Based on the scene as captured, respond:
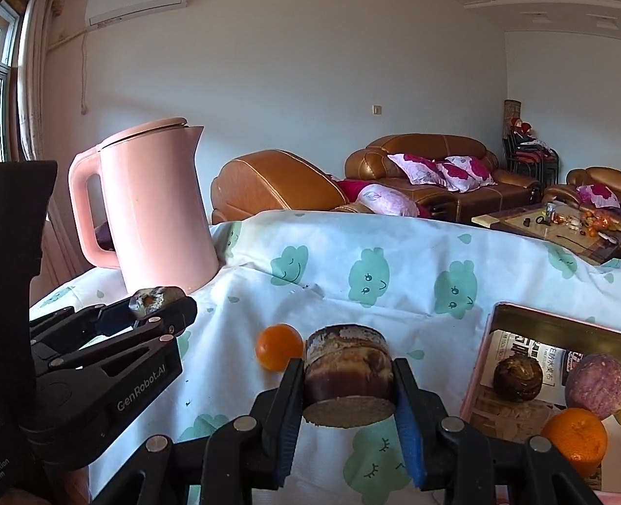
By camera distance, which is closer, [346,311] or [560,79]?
[346,311]

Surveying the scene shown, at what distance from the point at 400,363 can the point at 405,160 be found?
249.7 centimetres

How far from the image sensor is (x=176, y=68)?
5.799 feet

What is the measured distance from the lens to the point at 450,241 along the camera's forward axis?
0.282 m

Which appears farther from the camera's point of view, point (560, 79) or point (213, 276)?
point (560, 79)

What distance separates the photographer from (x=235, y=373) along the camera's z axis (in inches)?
8.60

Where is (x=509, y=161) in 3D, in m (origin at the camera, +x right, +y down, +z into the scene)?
(2.625, -1.337, 3.281)

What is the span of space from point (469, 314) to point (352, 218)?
17.2cm

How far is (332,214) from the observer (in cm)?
37.2

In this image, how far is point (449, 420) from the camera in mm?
66

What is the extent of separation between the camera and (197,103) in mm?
1947

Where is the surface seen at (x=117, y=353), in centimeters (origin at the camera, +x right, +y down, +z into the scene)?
(-9.1, 4.2, 11.2)

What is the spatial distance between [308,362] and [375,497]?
0.312 feet

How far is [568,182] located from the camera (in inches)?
103.82

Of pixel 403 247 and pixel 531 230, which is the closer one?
pixel 403 247

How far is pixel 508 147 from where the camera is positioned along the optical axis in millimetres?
3254

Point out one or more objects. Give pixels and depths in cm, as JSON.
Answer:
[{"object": "purple fruit", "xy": [595, 385], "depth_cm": 10.6}, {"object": "dark round fruit", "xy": [518, 379], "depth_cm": 15.2}]

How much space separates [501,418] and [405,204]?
1.282m
